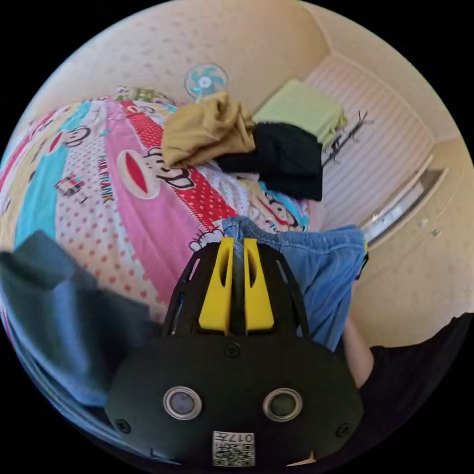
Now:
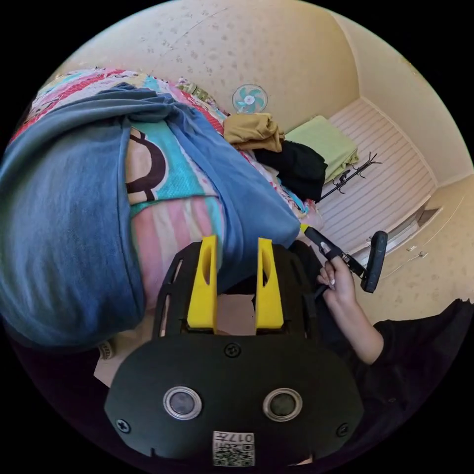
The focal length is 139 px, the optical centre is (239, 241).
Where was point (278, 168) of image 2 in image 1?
[257, 170]
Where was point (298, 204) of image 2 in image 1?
[293, 212]
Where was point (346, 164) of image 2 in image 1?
[336, 129]
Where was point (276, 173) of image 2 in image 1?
[256, 177]
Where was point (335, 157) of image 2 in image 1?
[321, 123]
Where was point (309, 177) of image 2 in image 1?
[304, 171]
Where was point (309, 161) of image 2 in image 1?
[299, 148]
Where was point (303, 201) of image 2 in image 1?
[300, 203]
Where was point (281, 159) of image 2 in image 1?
[257, 160]
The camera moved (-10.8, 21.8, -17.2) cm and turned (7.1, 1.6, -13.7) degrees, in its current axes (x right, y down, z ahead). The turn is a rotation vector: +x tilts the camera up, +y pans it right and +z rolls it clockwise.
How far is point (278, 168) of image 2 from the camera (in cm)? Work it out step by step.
Match in image 1: (257, 170)
Lens distortion: too large to triangulate
Depth ≈ 68.7 cm
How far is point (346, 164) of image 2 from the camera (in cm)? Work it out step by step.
Match in image 1: (336, 129)
Lens distortion: too large to triangulate
Depth ≈ 171.7 cm
